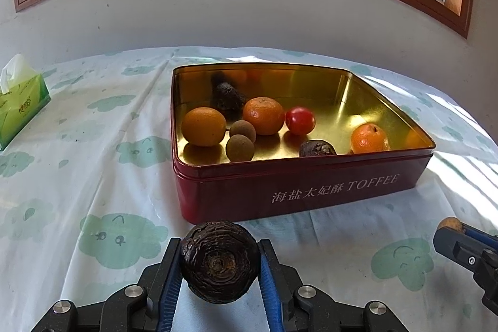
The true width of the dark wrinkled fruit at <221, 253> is 0.035 m.
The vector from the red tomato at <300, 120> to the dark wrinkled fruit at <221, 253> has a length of 0.169 m.
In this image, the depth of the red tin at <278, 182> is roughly 0.143 m.
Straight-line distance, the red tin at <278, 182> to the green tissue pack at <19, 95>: 0.364 m.
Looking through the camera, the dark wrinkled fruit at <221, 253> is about 0.103 m away.
